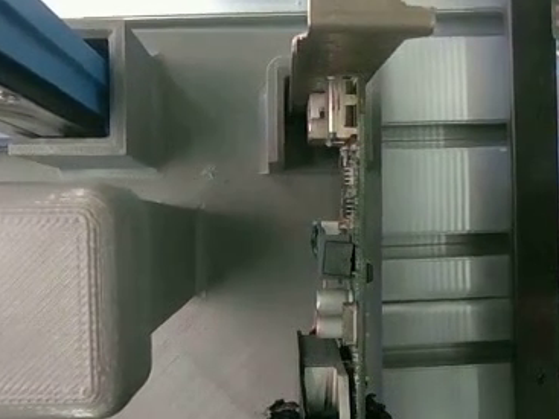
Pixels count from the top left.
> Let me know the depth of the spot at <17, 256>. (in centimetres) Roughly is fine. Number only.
7
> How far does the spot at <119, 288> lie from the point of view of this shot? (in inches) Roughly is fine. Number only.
3
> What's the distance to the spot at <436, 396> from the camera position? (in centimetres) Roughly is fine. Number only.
21
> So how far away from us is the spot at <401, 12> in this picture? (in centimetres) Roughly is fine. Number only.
11
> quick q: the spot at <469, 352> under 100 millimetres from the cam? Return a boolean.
false
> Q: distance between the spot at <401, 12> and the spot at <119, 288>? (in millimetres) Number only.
73
